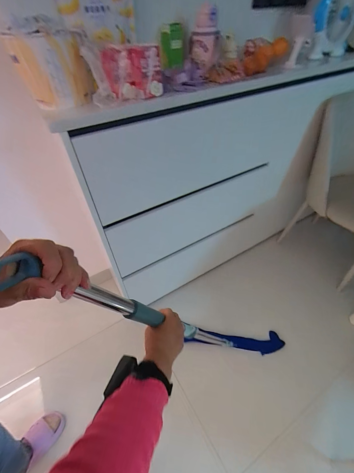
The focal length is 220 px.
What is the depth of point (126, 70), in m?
0.51
